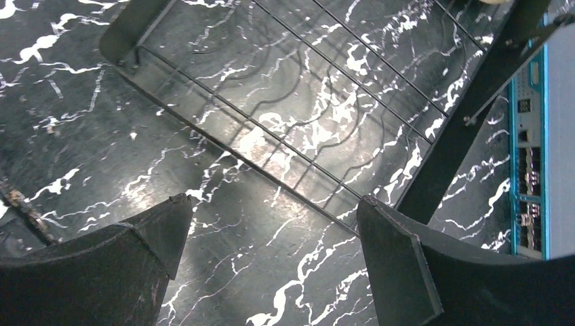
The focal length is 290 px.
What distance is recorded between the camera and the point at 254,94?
0.282 meters

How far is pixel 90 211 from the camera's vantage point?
0.249m

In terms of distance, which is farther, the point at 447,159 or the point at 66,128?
the point at 447,159

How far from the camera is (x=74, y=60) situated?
0.241 metres

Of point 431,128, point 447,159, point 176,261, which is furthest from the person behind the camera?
point 431,128

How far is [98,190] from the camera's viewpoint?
0.820 feet

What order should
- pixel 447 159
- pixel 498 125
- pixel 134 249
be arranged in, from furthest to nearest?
pixel 498 125, pixel 447 159, pixel 134 249

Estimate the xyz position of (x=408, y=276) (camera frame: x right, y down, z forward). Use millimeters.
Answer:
(37, 33, 89)

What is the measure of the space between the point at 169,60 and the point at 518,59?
320 mm

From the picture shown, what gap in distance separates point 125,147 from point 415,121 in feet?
0.975

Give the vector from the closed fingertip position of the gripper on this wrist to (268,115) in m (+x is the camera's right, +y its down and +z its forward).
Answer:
(-0.011, -0.067, 0.137)

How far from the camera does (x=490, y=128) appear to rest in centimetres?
36.1

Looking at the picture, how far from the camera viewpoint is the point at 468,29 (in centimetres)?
34.7

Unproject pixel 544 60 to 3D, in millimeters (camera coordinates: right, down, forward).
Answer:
(285, -117, 324)

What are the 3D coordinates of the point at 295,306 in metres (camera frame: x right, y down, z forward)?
(0.007, 0.144, 0.301)

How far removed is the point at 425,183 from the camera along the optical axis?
286 mm

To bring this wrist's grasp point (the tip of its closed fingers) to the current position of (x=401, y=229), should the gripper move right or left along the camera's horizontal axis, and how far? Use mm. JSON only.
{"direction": "right", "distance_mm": 45}

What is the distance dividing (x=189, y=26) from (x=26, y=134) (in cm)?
16.2

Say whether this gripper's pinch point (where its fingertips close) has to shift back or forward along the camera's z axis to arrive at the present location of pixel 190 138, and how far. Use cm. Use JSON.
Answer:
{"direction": "forward", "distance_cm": 11.9}

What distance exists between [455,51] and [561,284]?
0.370 meters

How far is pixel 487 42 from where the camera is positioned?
1.165 ft

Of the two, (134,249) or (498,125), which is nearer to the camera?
(134,249)

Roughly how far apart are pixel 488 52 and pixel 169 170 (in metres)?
0.355

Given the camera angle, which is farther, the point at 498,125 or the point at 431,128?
the point at 498,125

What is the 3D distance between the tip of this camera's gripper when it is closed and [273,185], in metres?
0.141

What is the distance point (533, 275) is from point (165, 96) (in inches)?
10.77

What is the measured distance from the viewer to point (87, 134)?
0.246 meters
